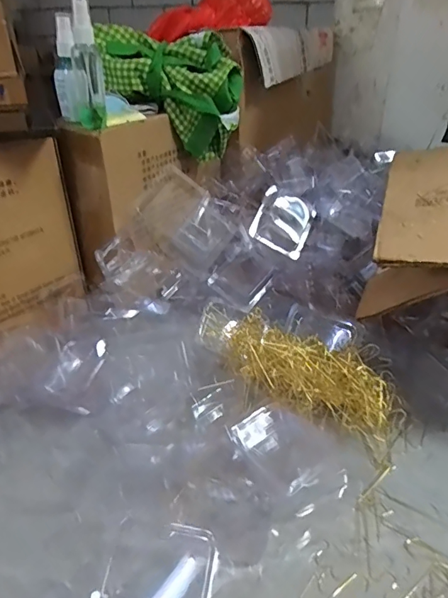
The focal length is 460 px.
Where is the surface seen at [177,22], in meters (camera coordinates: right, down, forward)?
(-0.076, -0.453, 0.754)

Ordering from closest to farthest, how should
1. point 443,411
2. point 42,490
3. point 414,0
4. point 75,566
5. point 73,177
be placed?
point 75,566 < point 42,490 < point 443,411 < point 73,177 < point 414,0

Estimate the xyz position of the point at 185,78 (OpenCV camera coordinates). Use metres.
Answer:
(-0.054, -0.304, 0.636)

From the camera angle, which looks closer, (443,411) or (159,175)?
(443,411)

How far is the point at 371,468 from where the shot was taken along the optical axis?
0.46 m

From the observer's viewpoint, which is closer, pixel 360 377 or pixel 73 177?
pixel 360 377

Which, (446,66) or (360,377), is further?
(446,66)

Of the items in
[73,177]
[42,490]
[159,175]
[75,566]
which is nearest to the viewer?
[75,566]

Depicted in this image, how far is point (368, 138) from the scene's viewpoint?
0.99 meters

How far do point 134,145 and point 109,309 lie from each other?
0.23 meters

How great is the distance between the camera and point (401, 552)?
390 mm

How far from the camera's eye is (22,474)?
1.510 ft

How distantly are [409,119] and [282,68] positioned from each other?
1.055ft

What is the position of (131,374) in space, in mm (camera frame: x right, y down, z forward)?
(-107, 88, 531)

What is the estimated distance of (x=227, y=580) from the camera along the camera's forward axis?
0.37 m

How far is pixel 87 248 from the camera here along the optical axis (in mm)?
639

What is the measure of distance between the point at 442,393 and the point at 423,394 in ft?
0.08

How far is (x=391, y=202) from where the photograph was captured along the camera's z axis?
0.56 metres

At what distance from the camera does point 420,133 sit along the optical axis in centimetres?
91.8

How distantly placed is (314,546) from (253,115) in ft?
2.20

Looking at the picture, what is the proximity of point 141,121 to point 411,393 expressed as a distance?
0.49 metres

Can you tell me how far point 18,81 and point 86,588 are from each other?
693mm

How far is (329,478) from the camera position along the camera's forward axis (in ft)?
1.43
